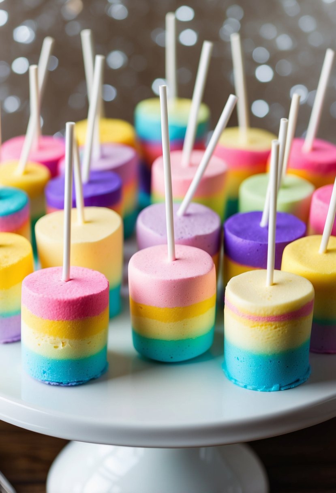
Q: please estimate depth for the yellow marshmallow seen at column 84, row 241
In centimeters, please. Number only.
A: 45.5
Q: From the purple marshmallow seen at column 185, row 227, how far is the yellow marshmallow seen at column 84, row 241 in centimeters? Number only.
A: 4.6
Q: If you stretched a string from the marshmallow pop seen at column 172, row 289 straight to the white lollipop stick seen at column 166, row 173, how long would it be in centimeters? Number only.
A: 4.6
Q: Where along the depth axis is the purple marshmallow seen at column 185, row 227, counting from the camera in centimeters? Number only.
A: 47.2
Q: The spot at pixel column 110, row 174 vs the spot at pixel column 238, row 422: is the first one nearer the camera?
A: nope
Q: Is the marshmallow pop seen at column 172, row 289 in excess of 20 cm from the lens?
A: yep
